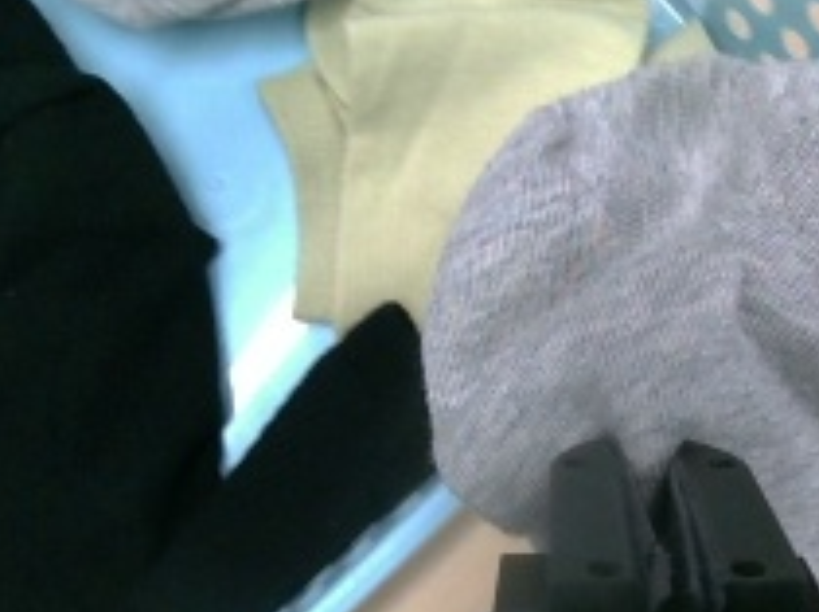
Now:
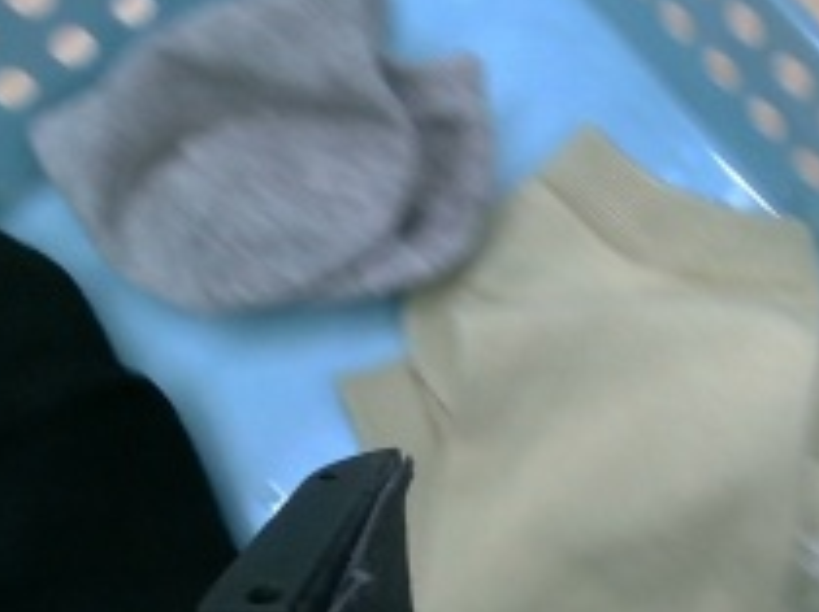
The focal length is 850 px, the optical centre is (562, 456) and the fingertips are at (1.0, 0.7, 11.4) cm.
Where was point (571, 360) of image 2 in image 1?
[440, 61]
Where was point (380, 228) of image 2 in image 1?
out of view
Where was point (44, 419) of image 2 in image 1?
[29, 111]
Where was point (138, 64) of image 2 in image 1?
out of view
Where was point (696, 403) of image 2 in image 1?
[540, 95]
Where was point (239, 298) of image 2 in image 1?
[171, 12]
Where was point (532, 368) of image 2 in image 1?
[409, 68]
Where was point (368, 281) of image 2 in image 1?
out of view
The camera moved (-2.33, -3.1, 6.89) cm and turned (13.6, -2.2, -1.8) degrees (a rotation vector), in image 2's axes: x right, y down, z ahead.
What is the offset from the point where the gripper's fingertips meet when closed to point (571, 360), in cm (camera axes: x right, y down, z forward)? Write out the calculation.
Same point in image 1: (440, 61)
Lens distortion: small
Without the rotation = (440, 61) rotated by (-13.6, 2.2, 1.8) degrees = (490, 284)
Parallax in x = 490 - 571 = -81 px
Pixels from centre = 490 - 562 = -72 px
Depth = (focal length * move right - pixels from centre * move ahead) / parallax = (850 * (-2.33) - (-72) * 6.89) / (-81) = (-1980.5 - (-496.08)) / (-81) = -1484.42 / (-81) = 18.3 cm
Right of the camera = (x - centre x) * depth / focal length = (571 - 562) * 18.3 / 850 = 0.2 cm
Down from the camera = (y - centre y) * depth / focal length = (360 - 456) * 18.3 / 850 = -2.1 cm
From the fingertips = (right, down, depth) - fingertips = (0.2, -2.1, 18.3) - (1.0, 0.7, 11.4) = (-0.8, -2.8, 6.9) cm
Between the fingers? no
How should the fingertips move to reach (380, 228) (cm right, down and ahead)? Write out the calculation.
Same point in image 1: out of view, so can't triangulate
Depth by eye: about 17.2 cm
Right of the camera = (x - centre x) * depth / focal length = (380 - 562) * 17.2 / 850 = -3.7 cm
Down from the camera = (y - centre y) * depth / focal length = (228 - 456) * 17.2 / 850 = -4.6 cm
From the fingertips = (right, down, depth) - fingertips = (-3.7, -4.6, 17.2) - (1.0, 0.7, 11.4) = (-4.7, -5.3, 5.8) cm
Between the fingers? no
